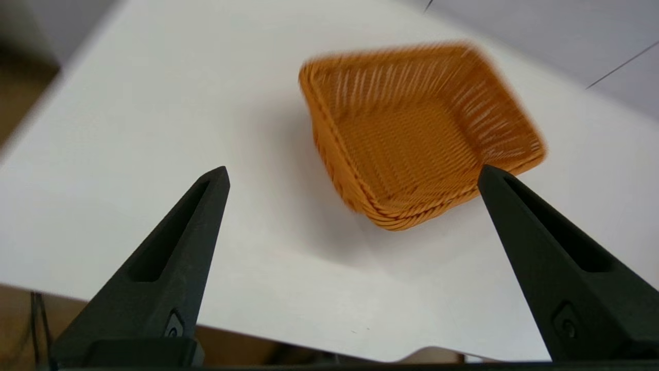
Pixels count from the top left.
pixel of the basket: (x=417, y=129)
